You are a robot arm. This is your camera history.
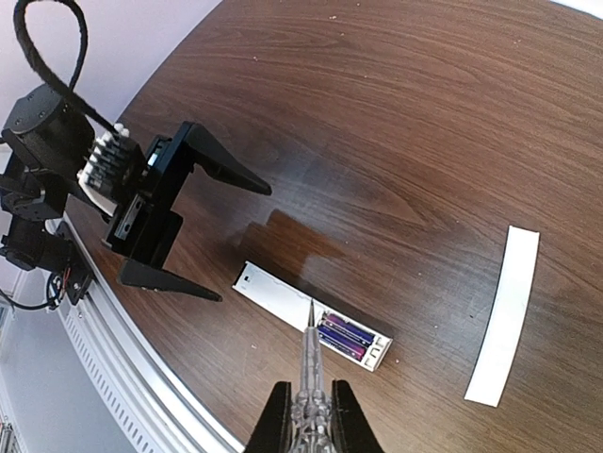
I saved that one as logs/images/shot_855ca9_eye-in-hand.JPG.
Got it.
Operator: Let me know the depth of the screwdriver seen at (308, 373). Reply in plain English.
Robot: Roughly 94 mm from the viewpoint.
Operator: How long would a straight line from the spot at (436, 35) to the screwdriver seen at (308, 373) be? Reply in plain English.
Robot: 427 mm or so.
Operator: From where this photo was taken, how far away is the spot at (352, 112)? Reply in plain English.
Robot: Somewhere near 346 mm.
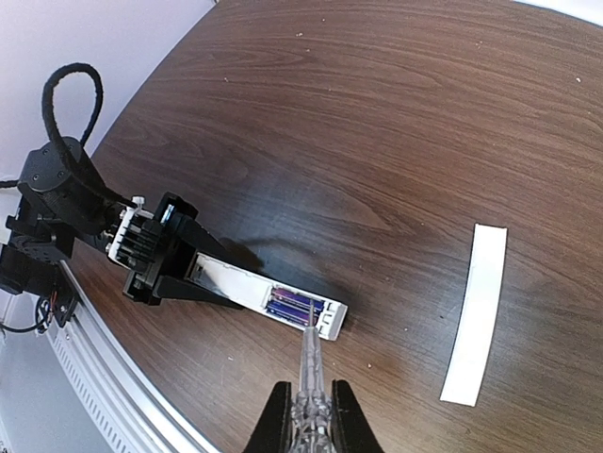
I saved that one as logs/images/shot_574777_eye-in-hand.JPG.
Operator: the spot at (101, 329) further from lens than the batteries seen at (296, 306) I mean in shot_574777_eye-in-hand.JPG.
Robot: yes
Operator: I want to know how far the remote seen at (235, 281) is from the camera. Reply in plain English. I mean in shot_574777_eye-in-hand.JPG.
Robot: The remote seen at (235, 281) sits about 268 mm away.
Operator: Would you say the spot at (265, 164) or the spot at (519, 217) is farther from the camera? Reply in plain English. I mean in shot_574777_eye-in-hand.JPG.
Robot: Probably the spot at (265, 164).
